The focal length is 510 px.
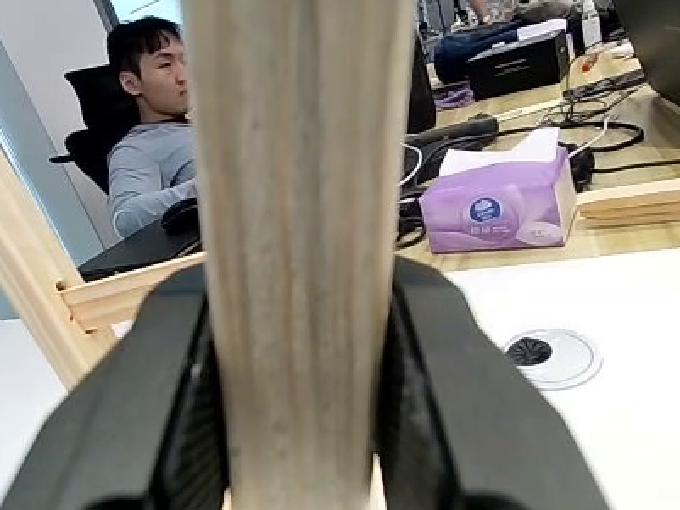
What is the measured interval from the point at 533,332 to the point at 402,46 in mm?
318

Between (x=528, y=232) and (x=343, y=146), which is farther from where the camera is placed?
(x=528, y=232)

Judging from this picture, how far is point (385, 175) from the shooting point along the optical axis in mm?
64

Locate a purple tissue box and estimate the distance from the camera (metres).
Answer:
(496, 210), 0.466 metres

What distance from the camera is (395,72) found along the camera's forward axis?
0.192 feet

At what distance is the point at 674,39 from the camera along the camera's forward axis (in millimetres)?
600

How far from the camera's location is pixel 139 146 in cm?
121.0

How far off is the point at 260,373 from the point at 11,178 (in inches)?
7.49

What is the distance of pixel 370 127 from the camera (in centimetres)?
6.0

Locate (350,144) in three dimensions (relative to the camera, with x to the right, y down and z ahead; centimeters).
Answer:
(0.1, -1.3, 6.1)

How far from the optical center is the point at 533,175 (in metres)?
0.451

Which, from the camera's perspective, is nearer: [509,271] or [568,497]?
[568,497]

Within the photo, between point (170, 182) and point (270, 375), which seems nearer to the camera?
point (270, 375)

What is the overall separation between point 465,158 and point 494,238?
9.1 cm

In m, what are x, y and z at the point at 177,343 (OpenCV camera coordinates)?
(-0.022, 0.012, 0.068)

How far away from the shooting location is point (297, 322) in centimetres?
6.9

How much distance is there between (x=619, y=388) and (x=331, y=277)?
0.899ft

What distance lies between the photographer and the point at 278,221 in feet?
0.209
